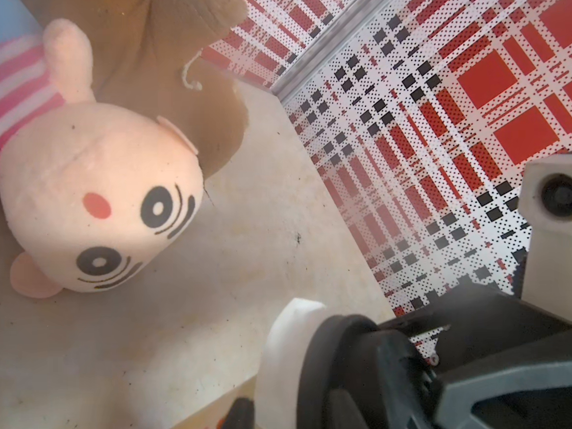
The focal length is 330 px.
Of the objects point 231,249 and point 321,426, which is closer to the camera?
point 321,426

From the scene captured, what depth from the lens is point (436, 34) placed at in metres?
0.644

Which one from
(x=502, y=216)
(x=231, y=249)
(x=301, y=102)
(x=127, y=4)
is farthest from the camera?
(x=301, y=102)

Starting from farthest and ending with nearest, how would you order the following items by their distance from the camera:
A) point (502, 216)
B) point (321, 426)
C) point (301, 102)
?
point (301, 102) → point (502, 216) → point (321, 426)

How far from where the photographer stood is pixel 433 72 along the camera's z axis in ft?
2.134

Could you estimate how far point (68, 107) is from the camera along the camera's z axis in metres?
0.185

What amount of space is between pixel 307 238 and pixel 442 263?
12.52 inches

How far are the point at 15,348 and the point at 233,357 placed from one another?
0.162 meters

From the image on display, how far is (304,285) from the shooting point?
444 mm

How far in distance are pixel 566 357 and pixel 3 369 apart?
27.4cm

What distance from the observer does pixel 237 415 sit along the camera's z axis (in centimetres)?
8.3

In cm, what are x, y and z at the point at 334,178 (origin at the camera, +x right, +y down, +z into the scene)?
(11.4, -7.8, 76.7)

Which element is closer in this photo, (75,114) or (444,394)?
(444,394)

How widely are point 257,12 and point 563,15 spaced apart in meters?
0.512

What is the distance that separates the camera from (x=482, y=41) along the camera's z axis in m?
0.607

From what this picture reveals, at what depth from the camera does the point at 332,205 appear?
2.172 feet

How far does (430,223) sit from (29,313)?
647 mm

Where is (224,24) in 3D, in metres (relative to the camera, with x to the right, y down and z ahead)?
(-0.047, -0.135, 0.255)

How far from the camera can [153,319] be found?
0.853ft

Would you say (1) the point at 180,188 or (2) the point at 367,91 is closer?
(1) the point at 180,188

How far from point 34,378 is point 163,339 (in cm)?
8.5

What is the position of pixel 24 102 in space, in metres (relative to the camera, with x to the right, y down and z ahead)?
(-0.138, -0.055, 0.177)

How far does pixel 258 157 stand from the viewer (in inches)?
20.58
